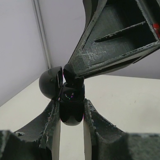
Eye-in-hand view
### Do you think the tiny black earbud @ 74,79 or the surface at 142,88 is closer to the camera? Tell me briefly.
The tiny black earbud @ 74,79 sits closer.

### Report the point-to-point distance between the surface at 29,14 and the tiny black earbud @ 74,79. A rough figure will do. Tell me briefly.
Best guess: 33 in.

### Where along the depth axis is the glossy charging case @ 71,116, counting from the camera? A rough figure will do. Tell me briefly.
Around 5 in.

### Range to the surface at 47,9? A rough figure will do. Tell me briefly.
The surface at 47,9 sits about 34 in away.

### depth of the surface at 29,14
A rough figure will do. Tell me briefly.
That's 33 in.

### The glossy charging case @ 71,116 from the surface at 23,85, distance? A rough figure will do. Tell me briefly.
About 30 in, straight-line.

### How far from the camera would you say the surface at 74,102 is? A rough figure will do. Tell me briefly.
5 in, roughly.

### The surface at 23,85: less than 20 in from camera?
nope

